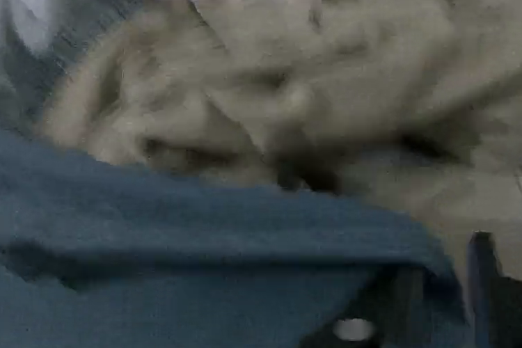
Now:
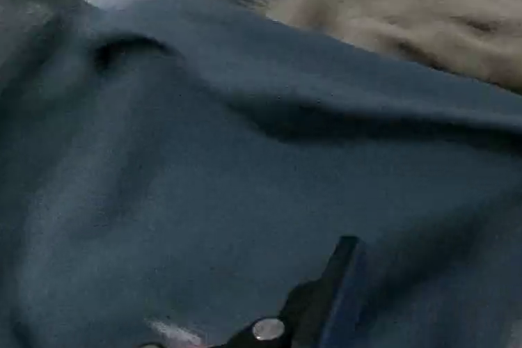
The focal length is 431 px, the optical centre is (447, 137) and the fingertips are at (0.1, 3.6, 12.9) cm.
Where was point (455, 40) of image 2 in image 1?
[228, 114]
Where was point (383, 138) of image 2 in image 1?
[147, 271]
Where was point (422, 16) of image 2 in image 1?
[195, 86]
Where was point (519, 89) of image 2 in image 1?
[334, 153]
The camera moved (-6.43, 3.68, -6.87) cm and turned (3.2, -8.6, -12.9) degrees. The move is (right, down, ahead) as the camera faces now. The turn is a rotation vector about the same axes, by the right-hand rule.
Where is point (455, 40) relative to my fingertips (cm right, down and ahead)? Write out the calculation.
Match in image 1: (228, 114)
Lens distortion: too large to triangulate
Depth by eye ≈ 23.9 cm
Right of the camera = (x - centre x) * depth / focal length = (455 - 447) * 23.9 / 431 = 0.4 cm
Down from the camera = (y - centre y) * depth / focal length = (40 - 137) * 23.9 / 431 = -5.4 cm
Offset = (right, down, depth) - fingertips = (0.4, -5.4, 23.9) - (0.1, 3.6, 12.9) = (0.3, -9.0, 11.0) cm
Would the fingertips close on that exact spot? no
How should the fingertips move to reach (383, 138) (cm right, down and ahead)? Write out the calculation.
Match in image 1: (147, 271)
Lens distortion: too large to triangulate
Depth by eye ≈ 19.8 cm
Right of the camera = (x - centre x) * depth / focal length = (383 - 447) * 19.8 / 431 = -2.9 cm
Down from the camera = (y - centre y) * depth / focal length = (138 - 137) * 19.8 / 431 = 0.0 cm
Offset = (right, down, depth) - fingertips = (-2.9, 0.0, 19.8) - (0.1, 3.6, 12.9) = (-3.0, -3.6, 6.9) cm
Would the fingertips close on that exact spot? no
